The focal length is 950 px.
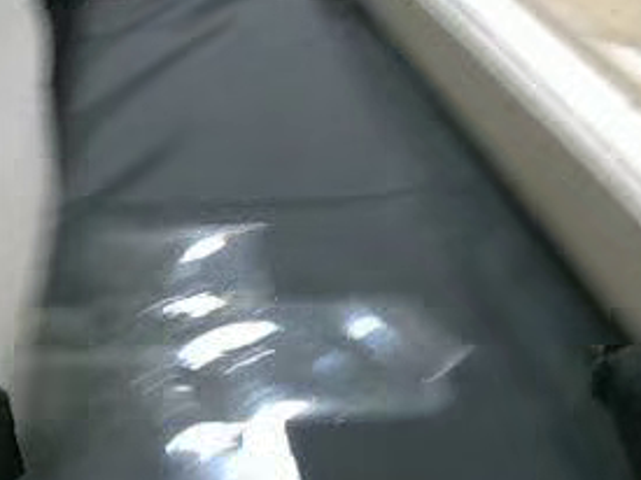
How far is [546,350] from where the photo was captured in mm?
280

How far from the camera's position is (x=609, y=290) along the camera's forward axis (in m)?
0.301

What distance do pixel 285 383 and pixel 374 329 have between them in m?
0.038

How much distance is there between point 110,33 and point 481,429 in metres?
0.352

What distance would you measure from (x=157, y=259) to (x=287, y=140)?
109 millimetres

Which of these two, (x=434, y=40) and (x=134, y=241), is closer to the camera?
(x=134, y=241)

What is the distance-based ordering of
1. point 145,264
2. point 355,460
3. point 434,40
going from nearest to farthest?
point 355,460, point 145,264, point 434,40

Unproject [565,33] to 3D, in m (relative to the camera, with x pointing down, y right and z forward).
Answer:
(-0.088, 0.105, 0.427)

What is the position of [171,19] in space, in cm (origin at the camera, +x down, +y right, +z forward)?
(-12.3, -8.4, 53.9)

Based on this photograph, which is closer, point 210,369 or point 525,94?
point 210,369

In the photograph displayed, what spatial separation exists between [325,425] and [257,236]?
101 mm

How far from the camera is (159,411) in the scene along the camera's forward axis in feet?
0.805

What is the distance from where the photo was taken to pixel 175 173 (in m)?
0.373

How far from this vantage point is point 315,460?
0.233m

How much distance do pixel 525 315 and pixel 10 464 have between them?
8.65 inches

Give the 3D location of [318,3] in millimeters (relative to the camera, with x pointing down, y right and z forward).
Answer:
(-138, -2, 571)

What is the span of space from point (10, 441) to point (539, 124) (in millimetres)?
284

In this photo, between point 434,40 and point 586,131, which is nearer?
point 586,131

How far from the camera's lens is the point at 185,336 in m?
0.276

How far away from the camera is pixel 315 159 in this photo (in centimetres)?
38.8

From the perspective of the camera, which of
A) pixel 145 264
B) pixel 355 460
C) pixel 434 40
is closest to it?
pixel 355 460

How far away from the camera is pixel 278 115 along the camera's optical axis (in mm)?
425

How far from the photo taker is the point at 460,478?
231 mm
